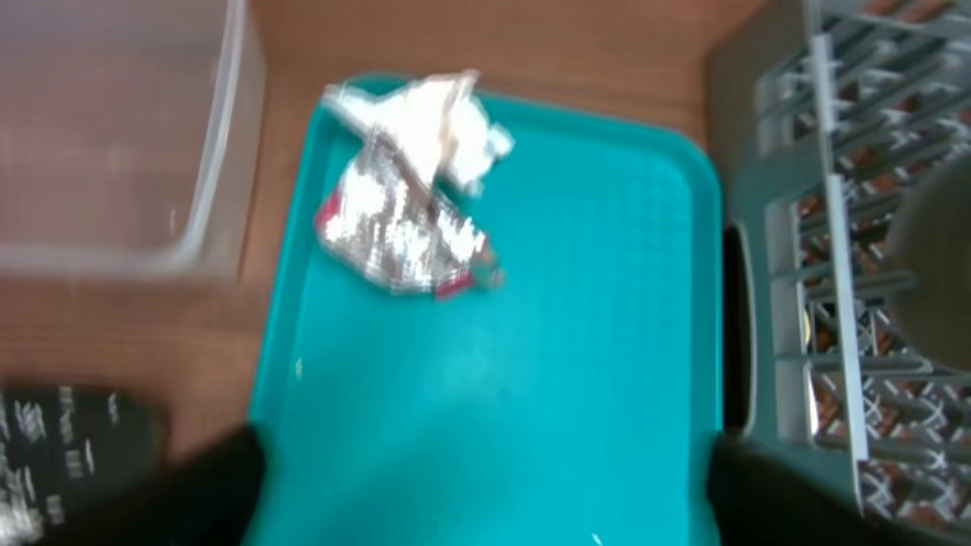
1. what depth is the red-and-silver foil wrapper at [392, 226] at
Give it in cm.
29.5 centimetres
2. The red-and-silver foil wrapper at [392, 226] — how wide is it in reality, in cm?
6.8 centimetres
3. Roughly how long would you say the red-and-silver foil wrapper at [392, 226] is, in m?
0.103 metres
